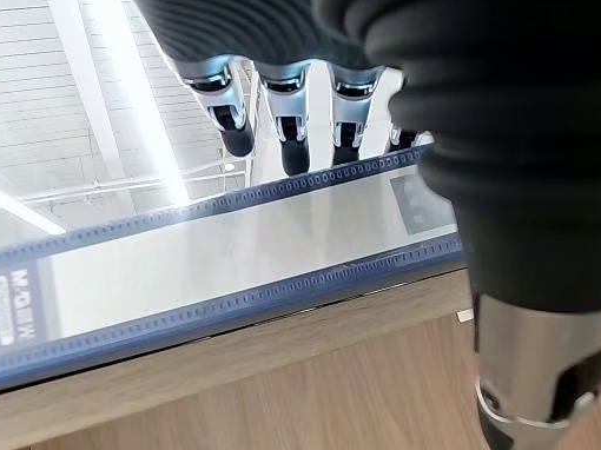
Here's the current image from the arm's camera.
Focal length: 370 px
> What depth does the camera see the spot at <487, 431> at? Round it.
8 centimetres from the camera.
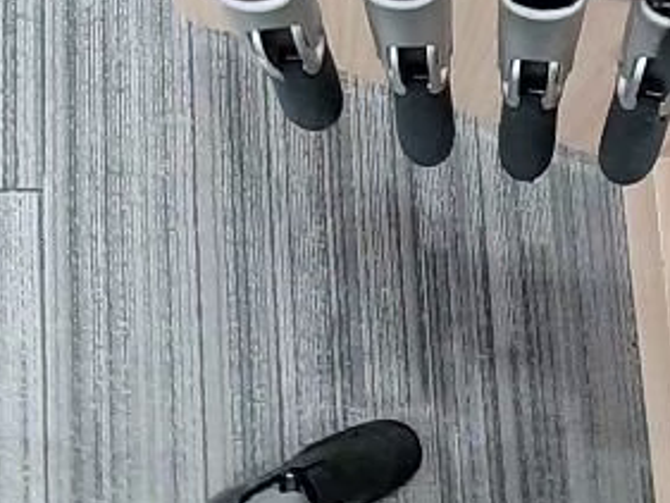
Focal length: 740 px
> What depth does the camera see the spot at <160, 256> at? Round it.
66 centimetres from the camera.
